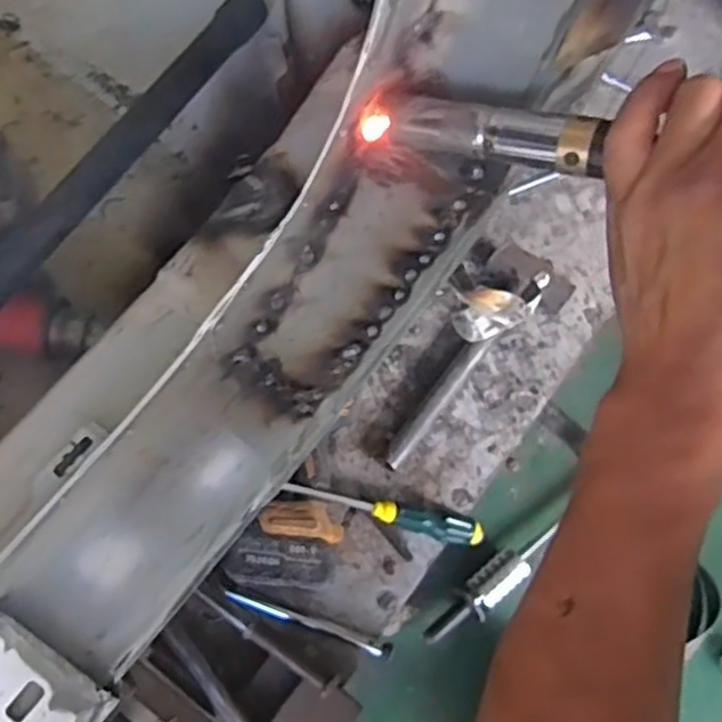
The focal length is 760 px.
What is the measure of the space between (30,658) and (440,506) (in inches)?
22.83

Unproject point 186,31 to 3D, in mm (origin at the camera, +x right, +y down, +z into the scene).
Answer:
(-132, -243, 586)

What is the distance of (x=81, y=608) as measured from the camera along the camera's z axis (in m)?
0.37

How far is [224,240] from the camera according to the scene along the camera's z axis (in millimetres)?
443

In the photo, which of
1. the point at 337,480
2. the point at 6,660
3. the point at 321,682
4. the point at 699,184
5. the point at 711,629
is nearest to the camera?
the point at 699,184

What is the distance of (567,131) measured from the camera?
0.34m

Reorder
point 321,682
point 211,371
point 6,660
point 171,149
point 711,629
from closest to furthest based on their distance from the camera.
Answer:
point 6,660 < point 211,371 < point 171,149 < point 321,682 < point 711,629

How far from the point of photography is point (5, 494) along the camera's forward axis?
376 mm

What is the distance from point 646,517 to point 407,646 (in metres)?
1.07

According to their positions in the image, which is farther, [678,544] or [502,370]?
[502,370]

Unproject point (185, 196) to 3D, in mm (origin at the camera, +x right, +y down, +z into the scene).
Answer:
(-130, -118, 560)

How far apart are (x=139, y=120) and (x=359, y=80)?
224 millimetres

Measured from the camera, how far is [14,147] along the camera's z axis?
22.05 inches

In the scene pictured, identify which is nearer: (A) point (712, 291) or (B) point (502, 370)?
(A) point (712, 291)

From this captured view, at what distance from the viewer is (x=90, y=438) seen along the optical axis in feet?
1.22

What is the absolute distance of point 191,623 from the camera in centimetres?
77.6

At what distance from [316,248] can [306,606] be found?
0.52 meters

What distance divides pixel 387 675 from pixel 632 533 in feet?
3.50

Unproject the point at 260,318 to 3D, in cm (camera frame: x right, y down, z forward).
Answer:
(-5.6, -2.2, 41.8)

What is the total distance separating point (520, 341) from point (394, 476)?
0.24 metres

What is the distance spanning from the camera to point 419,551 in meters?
0.85

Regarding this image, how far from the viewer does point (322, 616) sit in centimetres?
80.5

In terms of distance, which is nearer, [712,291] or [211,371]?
[712,291]
